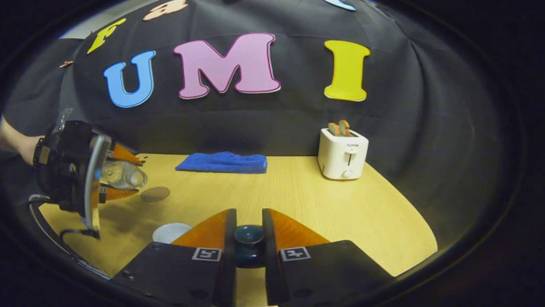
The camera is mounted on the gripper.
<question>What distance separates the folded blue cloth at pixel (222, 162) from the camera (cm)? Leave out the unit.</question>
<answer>62.6</answer>
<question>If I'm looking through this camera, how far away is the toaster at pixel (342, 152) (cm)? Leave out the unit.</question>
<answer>47.7</answer>
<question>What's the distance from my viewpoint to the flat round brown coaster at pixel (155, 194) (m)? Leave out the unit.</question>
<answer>0.437</answer>
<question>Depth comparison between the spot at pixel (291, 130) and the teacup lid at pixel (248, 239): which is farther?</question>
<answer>spot at pixel (291, 130)</answer>
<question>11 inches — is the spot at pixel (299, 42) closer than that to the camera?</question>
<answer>No.</answer>
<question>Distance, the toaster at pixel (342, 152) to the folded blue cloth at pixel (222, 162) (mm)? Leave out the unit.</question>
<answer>434</answer>
